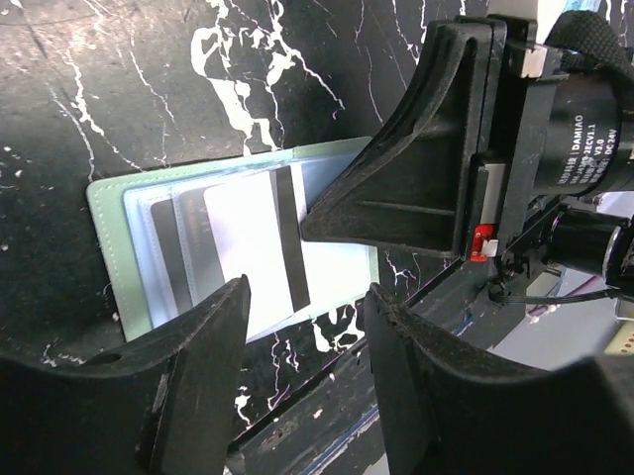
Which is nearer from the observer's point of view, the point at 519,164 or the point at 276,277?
the point at 519,164

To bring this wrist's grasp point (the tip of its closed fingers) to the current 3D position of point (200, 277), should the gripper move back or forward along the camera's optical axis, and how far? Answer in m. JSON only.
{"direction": "forward", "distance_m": 0.038}

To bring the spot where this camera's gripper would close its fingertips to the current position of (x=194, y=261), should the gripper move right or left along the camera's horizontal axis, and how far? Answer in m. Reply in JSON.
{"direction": "left", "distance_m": 0.053}

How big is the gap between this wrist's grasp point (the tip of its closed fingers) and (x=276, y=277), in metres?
0.07

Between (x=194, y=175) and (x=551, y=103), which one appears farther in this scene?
(x=194, y=175)

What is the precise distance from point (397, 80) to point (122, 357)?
0.750ft

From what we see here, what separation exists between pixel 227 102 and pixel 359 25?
92 millimetres

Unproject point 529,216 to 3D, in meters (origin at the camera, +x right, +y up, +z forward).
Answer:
(0.220, 0.024, 0.386)

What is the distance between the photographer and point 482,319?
1.237ft

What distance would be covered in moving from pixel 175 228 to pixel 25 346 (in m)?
0.08

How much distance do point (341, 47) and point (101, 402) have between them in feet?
0.70

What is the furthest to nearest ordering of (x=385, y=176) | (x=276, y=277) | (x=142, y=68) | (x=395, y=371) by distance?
(x=276, y=277)
(x=385, y=176)
(x=142, y=68)
(x=395, y=371)

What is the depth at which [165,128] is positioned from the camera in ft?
0.56

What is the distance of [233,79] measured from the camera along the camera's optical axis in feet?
0.60

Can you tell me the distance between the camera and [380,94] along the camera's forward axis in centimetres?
23.8

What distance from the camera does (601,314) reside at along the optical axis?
0.60m

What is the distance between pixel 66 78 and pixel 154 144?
39mm

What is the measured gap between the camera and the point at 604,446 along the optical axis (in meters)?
0.03

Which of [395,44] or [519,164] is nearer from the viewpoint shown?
[519,164]

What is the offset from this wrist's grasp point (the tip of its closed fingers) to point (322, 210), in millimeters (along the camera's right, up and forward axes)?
(8, 34, 49)

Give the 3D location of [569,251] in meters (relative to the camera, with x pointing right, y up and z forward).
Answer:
(0.253, -0.011, 0.376)

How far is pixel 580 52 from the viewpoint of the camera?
0.514 ft

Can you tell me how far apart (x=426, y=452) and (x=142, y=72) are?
169mm

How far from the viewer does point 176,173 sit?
17.7cm

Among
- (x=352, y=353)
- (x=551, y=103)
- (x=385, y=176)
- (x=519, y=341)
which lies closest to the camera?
(x=551, y=103)

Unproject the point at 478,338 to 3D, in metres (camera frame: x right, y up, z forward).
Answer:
(0.168, -0.098, 0.384)

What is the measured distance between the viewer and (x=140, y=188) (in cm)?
16.6
